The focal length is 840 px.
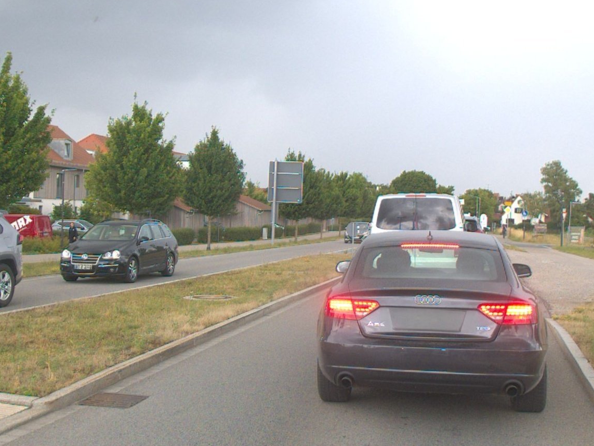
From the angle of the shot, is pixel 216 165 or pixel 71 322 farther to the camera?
pixel 216 165

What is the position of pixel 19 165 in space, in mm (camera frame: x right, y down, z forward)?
(-8885, -1767, 26337)

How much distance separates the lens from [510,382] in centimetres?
606

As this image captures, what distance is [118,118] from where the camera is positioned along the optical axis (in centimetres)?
3889

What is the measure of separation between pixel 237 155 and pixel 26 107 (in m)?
25.1

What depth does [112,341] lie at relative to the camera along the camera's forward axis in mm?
9458

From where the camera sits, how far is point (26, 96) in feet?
87.4

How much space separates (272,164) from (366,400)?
54679mm

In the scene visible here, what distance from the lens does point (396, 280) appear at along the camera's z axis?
6.34m

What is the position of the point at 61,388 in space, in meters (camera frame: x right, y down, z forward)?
(-2.01, 1.34, 7.05)

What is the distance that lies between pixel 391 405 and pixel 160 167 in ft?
107

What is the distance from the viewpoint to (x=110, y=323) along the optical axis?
11146mm

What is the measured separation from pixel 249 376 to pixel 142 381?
106 centimetres

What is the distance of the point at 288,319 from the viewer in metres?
12.7

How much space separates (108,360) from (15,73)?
2136 centimetres

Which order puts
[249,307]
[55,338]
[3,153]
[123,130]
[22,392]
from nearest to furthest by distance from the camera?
[22,392] < [55,338] < [249,307] < [3,153] < [123,130]

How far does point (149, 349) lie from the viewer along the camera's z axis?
9.24 meters

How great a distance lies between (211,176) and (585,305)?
35618 millimetres

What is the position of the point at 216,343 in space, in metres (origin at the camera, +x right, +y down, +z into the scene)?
(-0.99, 1.43, 10.37)

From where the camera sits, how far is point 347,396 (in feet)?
20.8

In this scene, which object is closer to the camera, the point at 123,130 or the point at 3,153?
the point at 3,153

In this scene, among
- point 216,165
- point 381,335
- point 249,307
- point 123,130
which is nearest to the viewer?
point 381,335

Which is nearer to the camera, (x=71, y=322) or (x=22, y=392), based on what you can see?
(x=22, y=392)
